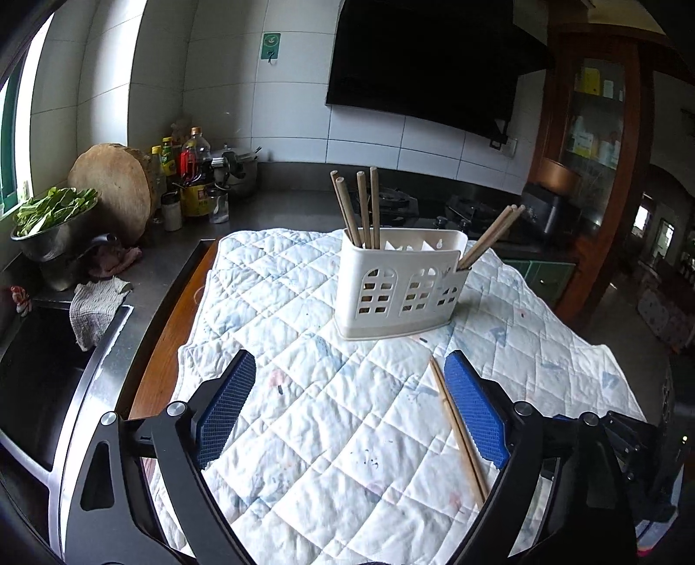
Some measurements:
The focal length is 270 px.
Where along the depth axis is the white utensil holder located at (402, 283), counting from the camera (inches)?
13.0 inches

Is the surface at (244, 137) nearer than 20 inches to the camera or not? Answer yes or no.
no

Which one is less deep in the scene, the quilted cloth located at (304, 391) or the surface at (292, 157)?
the quilted cloth located at (304, 391)

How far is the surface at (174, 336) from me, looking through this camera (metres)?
0.331 metres

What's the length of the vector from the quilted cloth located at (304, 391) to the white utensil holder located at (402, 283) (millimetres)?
176 millimetres

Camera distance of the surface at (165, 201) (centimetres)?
60.2 centimetres

